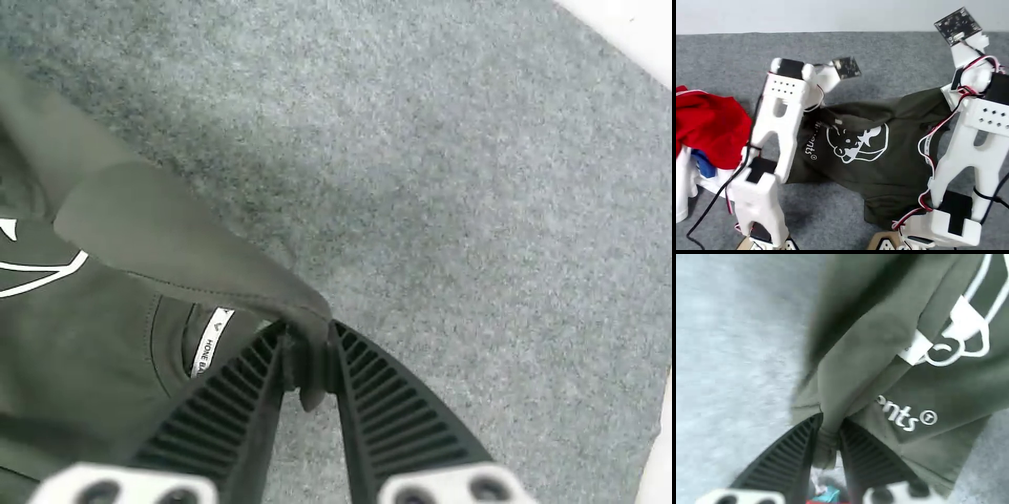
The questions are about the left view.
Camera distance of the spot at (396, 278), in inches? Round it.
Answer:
14 inches.
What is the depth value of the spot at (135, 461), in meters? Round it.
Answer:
0.08 meters.
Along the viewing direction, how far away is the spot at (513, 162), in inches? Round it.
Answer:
15 inches.
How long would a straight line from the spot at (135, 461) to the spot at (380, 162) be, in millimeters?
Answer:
285 millimeters.
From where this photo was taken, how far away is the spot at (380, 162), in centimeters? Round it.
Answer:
34 centimeters.
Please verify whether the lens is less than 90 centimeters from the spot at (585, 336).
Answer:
Yes.
